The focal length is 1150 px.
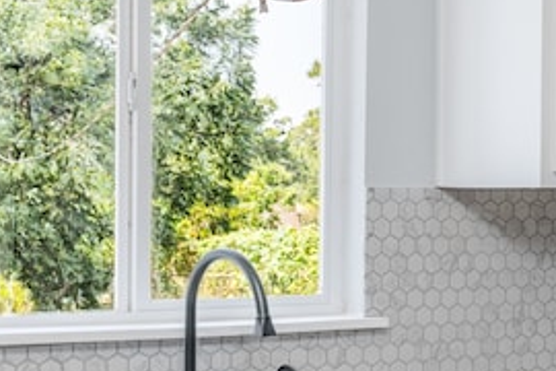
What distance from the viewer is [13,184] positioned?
7.40 ft

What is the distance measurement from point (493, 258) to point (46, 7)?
3.74 ft

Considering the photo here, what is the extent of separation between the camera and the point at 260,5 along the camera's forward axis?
255cm

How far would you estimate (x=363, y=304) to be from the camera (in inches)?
98.3

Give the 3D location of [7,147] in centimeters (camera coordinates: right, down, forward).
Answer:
(-53, -8, 225)

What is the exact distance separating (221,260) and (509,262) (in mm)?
704

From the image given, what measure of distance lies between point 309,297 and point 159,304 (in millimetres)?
355

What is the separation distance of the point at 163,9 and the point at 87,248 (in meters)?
0.52

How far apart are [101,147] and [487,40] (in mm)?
823

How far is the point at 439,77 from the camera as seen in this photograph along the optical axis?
2569 mm

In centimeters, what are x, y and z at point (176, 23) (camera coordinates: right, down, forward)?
(-21, -34, 244)

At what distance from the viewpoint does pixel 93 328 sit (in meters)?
2.23

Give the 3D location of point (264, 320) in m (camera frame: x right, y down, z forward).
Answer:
(-0.03, 0.25, 2.14)

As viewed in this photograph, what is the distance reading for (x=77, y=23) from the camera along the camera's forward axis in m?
2.33

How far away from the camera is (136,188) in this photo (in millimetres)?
2346

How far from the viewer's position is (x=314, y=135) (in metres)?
2.59

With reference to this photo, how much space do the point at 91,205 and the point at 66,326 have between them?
25 cm

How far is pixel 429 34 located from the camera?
8.45 ft
